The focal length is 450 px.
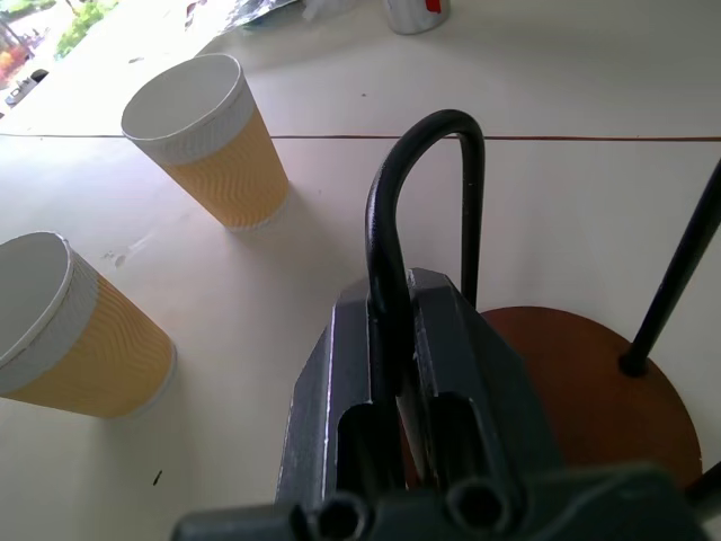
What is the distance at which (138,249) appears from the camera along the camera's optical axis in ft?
0.988

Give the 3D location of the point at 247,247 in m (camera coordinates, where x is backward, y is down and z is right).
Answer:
(-0.275, -0.014, -0.067)

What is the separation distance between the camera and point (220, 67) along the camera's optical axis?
24.8cm

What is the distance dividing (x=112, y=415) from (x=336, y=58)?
0.305m

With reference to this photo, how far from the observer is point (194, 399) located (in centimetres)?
22.3

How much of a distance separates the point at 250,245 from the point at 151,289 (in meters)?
0.068

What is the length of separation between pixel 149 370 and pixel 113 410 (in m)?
0.026

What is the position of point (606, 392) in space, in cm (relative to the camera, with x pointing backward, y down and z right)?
(-16.4, 4.6, 9.4)

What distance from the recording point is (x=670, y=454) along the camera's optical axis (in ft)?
0.488

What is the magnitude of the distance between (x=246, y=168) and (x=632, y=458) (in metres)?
0.227

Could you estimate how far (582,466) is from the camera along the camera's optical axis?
15.3cm

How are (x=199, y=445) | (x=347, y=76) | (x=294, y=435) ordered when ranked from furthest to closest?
(x=347, y=76)
(x=199, y=445)
(x=294, y=435)

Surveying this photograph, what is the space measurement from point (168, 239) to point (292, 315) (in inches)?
4.73

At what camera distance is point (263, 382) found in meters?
0.218

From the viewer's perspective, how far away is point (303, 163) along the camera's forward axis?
0.999 ft

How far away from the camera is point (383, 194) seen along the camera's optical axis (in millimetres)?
77

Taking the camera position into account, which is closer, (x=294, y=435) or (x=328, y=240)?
(x=294, y=435)

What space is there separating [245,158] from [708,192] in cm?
21.2

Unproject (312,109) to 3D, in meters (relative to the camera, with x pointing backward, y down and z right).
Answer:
(-0.331, -0.120, -0.032)

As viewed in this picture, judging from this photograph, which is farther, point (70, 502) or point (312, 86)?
point (312, 86)

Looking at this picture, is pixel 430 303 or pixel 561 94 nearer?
pixel 430 303

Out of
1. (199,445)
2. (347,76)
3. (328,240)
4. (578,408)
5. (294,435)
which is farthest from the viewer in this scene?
(347,76)

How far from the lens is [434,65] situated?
12.78 inches
